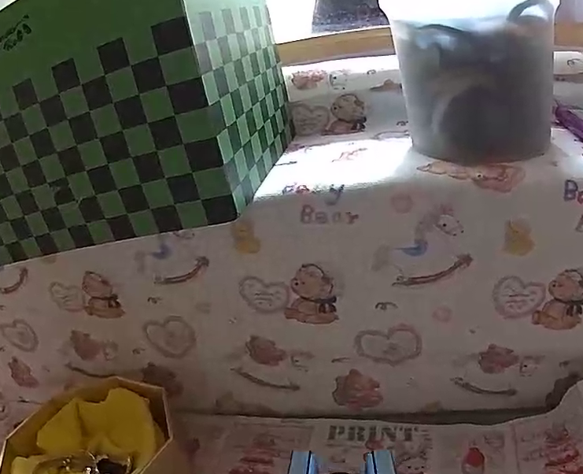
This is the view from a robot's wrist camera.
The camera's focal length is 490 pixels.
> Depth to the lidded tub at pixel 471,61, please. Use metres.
approx. 0.202 m
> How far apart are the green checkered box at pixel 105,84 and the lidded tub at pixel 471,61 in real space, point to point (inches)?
approx. 6.3 in
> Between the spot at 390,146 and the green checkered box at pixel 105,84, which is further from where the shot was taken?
the spot at 390,146
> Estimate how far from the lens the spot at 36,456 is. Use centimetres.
approx. 26.3 cm
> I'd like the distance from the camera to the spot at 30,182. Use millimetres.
approx. 223 mm
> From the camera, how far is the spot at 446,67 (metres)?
approx. 0.211 m
